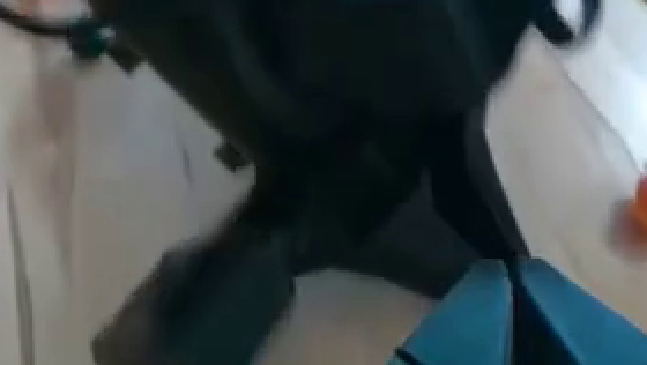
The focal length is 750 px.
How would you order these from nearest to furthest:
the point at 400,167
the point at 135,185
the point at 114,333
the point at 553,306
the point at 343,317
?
the point at 553,306 < the point at 114,333 < the point at 400,167 < the point at 343,317 < the point at 135,185

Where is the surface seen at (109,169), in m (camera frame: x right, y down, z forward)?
(-0.070, -0.004, 0.267)

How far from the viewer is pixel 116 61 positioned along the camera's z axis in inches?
11.68

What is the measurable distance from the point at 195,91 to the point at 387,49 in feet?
0.183

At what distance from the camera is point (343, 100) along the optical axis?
196mm

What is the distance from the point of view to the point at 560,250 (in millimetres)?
265

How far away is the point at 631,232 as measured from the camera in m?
0.275

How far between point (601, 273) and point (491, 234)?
0.180 ft

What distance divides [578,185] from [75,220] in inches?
7.15

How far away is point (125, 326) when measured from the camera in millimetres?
182

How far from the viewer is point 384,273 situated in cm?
22.9

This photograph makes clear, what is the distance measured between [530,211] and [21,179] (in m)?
0.175

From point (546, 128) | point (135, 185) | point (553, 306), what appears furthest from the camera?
point (546, 128)

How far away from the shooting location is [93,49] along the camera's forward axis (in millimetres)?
299

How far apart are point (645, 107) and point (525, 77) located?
2.28 inches

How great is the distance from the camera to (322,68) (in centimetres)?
19.1

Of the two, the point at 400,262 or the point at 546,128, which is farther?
the point at 546,128

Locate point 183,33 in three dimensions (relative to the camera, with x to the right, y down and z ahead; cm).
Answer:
(-3.3, -3.7, 19.3)

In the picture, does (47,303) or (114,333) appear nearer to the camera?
(114,333)

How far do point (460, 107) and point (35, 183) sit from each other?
14.9 cm

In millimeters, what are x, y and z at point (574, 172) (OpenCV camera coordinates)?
(102, -4, 293)

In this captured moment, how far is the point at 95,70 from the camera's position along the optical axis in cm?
29.7
